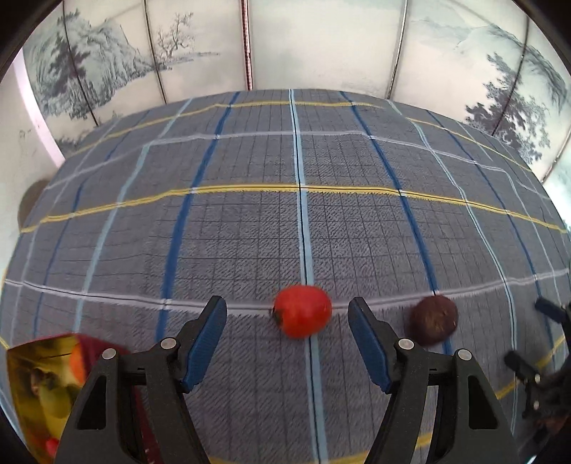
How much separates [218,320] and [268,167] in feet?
0.536

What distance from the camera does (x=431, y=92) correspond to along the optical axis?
1.721 feet

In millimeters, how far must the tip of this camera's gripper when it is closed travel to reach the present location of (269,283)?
23

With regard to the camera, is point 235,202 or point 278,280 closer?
point 278,280

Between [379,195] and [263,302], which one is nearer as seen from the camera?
[263,302]

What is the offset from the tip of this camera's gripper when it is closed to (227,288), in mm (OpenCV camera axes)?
(-41, -2, 17)

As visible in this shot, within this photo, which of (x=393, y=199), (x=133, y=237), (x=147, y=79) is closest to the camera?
(x=133, y=237)

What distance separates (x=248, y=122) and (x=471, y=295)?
0.333 meters

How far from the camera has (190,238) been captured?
6.65 inches

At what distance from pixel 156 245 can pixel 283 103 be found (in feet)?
0.970

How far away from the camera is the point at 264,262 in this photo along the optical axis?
158 mm

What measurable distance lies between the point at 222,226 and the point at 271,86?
66.5cm

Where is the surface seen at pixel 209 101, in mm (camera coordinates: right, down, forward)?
(-144, -262, 332)

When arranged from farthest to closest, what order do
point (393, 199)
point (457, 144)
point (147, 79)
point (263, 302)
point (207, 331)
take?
point (147, 79)
point (457, 144)
point (393, 199)
point (263, 302)
point (207, 331)

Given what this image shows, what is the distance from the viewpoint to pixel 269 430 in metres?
0.096

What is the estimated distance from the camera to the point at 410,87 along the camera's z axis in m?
0.542

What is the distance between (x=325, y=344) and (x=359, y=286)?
0.156 ft

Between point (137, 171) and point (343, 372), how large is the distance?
0.996 feet

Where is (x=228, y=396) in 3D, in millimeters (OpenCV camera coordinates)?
(-35, 95, 107)

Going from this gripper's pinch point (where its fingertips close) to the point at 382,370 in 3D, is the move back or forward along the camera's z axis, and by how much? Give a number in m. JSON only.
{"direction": "back", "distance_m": 0.065}

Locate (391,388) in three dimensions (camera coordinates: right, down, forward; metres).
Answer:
(0.037, 0.051, 0.058)

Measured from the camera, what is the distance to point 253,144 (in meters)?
0.241

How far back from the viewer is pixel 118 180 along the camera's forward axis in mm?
217

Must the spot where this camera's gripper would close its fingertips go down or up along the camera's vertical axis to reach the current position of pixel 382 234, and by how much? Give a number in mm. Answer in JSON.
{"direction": "up", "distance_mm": 41}

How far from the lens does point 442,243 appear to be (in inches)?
6.62

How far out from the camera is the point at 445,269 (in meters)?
0.154

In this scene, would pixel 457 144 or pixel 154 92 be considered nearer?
pixel 457 144
